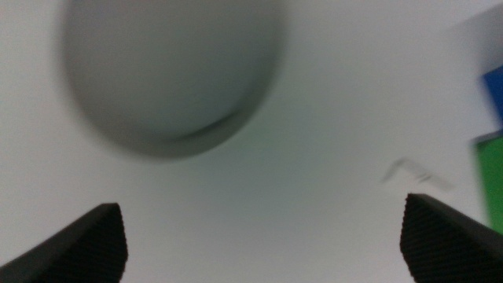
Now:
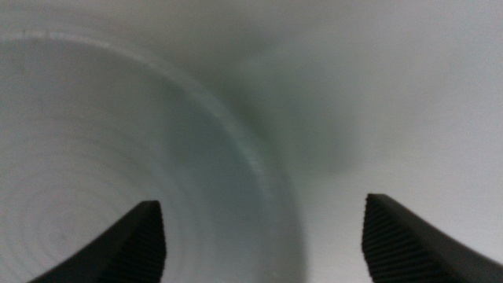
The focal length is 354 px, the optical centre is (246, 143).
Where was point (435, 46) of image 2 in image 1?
out of view
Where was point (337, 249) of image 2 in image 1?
[314, 54]
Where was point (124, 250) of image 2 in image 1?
on the gripper
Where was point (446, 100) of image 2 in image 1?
out of view
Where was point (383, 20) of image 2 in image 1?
out of view
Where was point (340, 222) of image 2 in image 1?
[314, 37]
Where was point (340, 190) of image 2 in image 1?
[312, 20]
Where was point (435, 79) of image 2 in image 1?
out of view
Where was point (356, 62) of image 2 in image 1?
out of view
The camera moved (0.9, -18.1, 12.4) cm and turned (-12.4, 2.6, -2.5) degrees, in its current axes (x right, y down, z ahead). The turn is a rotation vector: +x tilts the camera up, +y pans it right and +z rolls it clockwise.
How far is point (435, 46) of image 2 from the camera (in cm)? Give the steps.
In image 1: out of view, so can't triangulate
Estimated depth ≈ 13.2 cm
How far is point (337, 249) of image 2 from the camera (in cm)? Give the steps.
In image 1: (314, 54)
Lens distortion: small
With the camera's turn undone = (314, 54) rotated by (12.4, -2.6, 2.5) degrees = (308, -29)
Disparity in y = -29 - 249 = -278 px
Pixels from centre = -29 - 143 = -172 px
Depth = (focal length × move down - pixels from centre × move ahead) / disparity = (354 × (-18.1) - (-172) × 12.4) / (-278) = (-6407.4 - (-2132.8)) / (-278) = -4274.6 / (-278) = 15.4 cm
